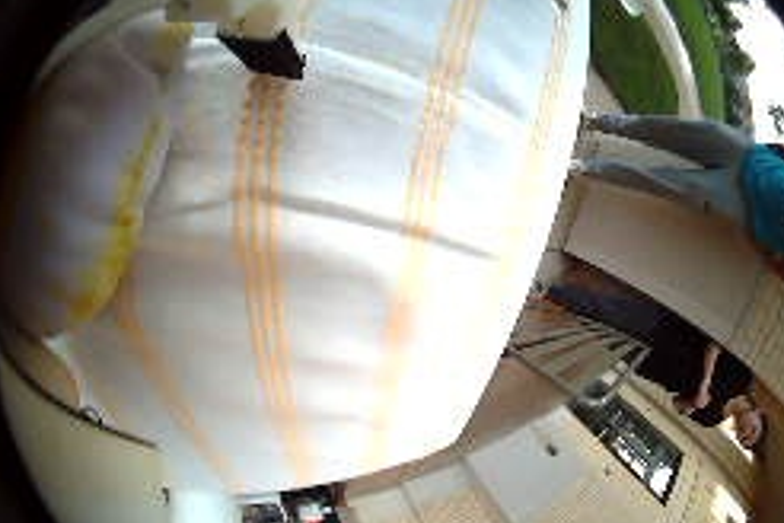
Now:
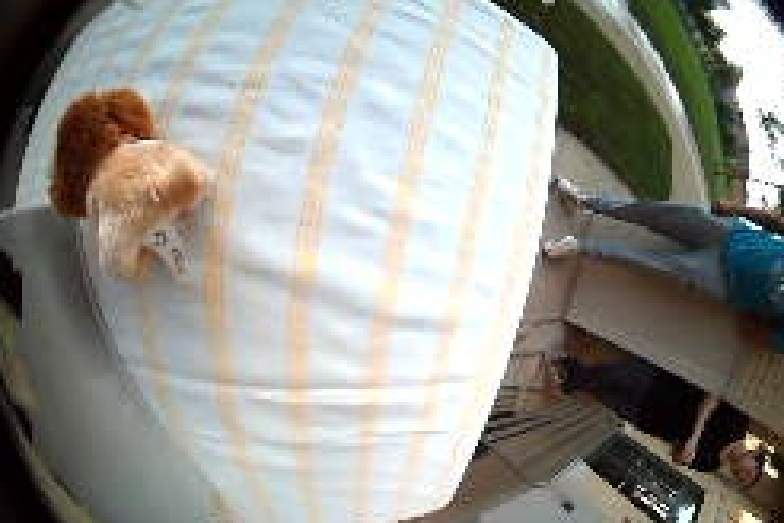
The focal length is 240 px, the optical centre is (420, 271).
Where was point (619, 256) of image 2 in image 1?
[630, 175]
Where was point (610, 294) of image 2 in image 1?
[614, 224]
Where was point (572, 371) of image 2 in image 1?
[568, 306]
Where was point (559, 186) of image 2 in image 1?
hidden
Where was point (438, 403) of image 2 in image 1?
[456, 143]
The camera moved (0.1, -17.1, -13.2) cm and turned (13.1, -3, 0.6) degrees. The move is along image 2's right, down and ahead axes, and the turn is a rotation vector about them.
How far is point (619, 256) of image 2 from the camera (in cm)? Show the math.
In image 1: (630, 175)
Lens distortion: too large to triangulate
Estimated depth ≈ 100.4 cm
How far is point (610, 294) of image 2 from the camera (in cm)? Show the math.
In image 1: (614, 224)
Lens distortion: too large to triangulate
Estimated depth ≈ 121.8 cm
